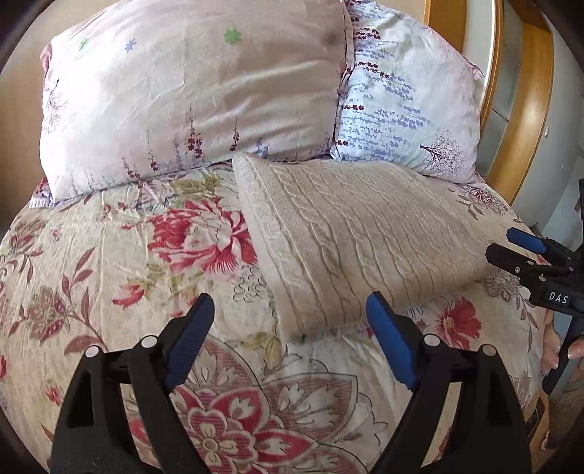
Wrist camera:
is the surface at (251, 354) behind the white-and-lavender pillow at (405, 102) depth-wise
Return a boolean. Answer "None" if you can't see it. False
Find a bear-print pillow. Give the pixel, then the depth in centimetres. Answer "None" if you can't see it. None
